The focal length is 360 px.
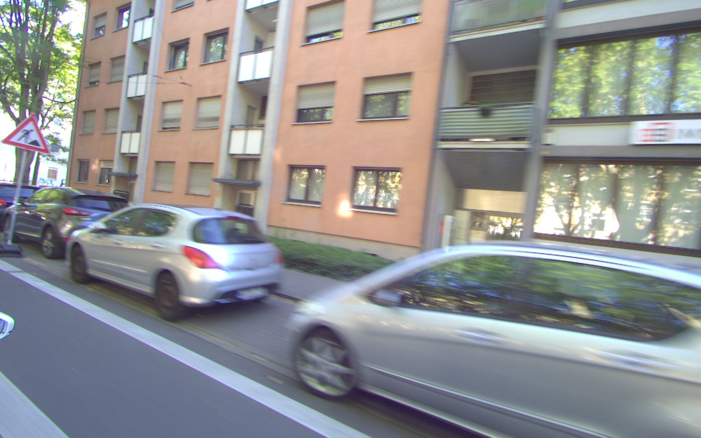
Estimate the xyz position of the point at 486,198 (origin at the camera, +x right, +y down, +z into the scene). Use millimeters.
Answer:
(4083, -892, 10990)

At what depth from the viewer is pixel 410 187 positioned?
35.7ft

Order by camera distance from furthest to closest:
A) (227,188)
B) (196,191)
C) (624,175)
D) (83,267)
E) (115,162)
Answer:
(115,162) → (196,191) → (227,188) → (624,175) → (83,267)

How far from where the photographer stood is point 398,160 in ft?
36.4

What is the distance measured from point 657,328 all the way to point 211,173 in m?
16.3

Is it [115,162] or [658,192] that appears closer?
[658,192]

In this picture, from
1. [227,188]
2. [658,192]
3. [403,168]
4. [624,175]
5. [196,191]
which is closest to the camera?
[658,192]

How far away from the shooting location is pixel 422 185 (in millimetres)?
10679

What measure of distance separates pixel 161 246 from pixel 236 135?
1072 cm

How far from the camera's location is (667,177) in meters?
8.11

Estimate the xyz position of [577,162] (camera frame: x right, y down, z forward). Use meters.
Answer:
(5.48, -1.55, 8.76)

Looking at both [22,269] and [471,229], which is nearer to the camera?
[22,269]

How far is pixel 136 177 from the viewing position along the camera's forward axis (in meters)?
18.3

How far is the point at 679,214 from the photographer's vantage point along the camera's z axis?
26.2 feet

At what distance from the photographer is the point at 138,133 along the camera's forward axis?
61.2 ft

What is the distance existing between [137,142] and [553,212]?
19.2 meters

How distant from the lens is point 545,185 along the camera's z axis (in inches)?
369

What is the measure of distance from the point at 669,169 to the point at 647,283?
7.95 metres

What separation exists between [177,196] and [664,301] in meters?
18.0

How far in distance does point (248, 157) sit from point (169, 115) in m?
6.33

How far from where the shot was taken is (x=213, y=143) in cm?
1579

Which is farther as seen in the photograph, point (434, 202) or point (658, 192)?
point (434, 202)

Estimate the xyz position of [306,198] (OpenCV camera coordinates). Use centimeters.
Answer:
(-167, -106, 1319)
